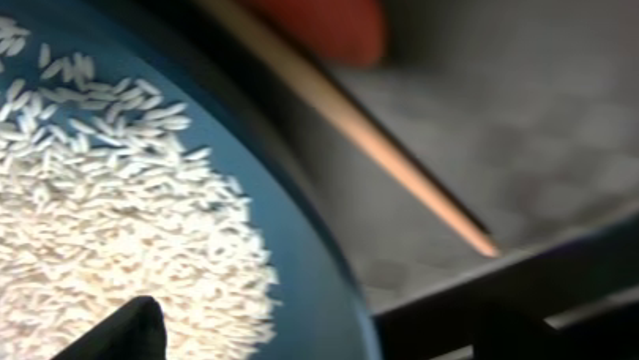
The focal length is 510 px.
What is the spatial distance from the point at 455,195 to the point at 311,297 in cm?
4.9

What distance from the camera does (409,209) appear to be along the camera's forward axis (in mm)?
141

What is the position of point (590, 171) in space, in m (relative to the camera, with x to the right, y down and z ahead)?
(0.071, -0.002, 0.134)

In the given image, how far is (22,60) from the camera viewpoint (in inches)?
4.45

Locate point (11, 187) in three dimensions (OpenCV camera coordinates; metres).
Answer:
(-0.078, 0.002, 0.130)

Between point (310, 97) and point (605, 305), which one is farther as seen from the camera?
point (605, 305)

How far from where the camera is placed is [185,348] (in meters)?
0.160

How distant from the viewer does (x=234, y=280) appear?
0.485 ft

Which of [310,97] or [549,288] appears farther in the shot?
[549,288]

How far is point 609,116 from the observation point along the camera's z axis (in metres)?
0.124

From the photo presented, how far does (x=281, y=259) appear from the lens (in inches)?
5.67

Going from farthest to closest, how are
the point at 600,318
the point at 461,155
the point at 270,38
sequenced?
the point at 600,318 → the point at 461,155 → the point at 270,38

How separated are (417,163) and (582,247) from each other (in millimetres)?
56

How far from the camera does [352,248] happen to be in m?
0.149

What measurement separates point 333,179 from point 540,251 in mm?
65

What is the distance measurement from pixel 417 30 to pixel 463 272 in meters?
0.076

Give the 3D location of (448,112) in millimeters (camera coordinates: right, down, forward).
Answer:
(31, -16, 124)

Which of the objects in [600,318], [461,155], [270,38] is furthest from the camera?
[600,318]

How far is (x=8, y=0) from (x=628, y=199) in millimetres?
159

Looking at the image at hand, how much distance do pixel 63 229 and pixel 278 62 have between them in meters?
0.073

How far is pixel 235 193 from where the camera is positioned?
5.23 inches

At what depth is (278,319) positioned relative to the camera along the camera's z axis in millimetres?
156
